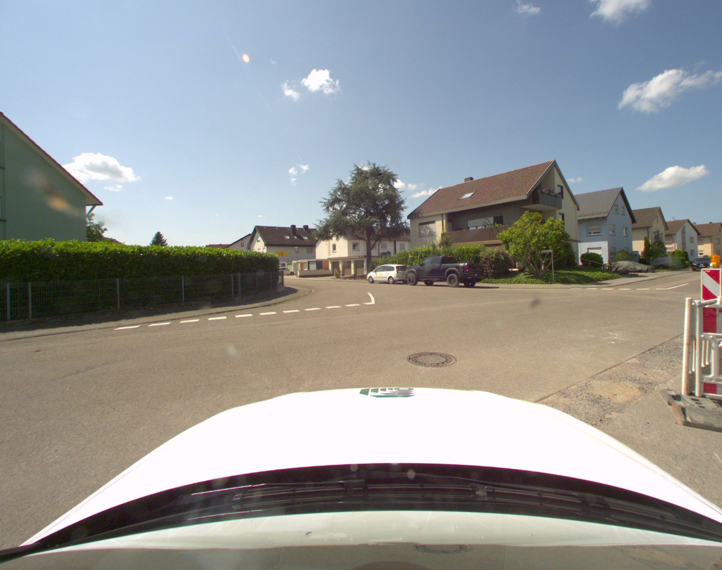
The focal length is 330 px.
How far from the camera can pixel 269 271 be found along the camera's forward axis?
1995 centimetres

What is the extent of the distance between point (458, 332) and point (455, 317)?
57.9 inches

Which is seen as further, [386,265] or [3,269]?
[386,265]

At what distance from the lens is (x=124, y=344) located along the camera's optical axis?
23.2 feet

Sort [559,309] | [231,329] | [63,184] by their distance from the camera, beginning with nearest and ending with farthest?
[231,329]
[559,309]
[63,184]

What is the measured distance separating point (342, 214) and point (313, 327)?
96.0 feet

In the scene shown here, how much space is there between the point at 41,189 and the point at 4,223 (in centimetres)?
292

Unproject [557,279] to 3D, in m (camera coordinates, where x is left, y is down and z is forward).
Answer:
(-12.79, -0.33, 20.70)

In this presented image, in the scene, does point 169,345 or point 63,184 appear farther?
point 63,184

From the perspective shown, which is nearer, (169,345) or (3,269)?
(169,345)

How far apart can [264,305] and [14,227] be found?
50.6ft

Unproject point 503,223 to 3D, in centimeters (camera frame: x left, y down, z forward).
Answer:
(-1309, -556, 2923)

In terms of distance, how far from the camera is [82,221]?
2287 cm

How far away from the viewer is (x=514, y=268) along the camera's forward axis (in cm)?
2657

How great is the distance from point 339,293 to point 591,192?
4329 cm

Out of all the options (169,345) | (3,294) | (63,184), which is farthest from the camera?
(63,184)

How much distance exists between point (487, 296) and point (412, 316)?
5.88 metres

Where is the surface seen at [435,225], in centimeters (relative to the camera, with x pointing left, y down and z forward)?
(-793, -617, 3416)

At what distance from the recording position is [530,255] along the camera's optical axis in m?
22.6

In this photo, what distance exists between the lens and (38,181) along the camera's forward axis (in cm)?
2005

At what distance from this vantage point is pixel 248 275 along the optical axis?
17404 millimetres

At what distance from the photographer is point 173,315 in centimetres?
1209

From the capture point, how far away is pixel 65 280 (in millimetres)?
11300
